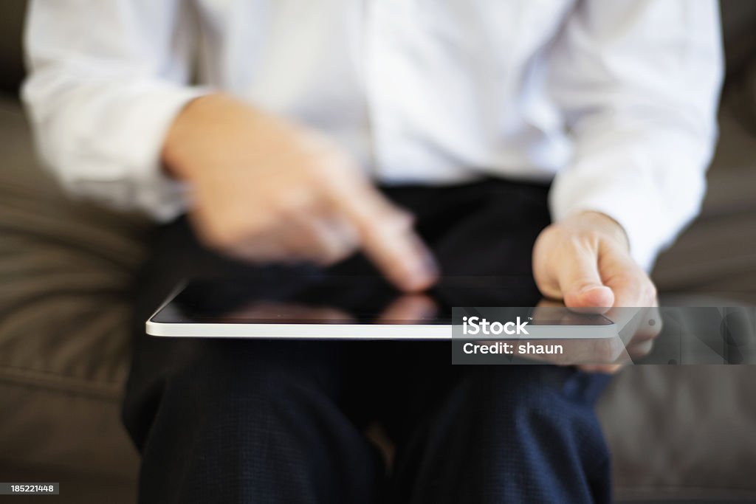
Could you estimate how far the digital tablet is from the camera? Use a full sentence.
The distance from the camera to the digital tablet is 530mm.

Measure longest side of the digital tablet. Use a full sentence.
The true length of the digital tablet, not its pixel size, is 232mm.

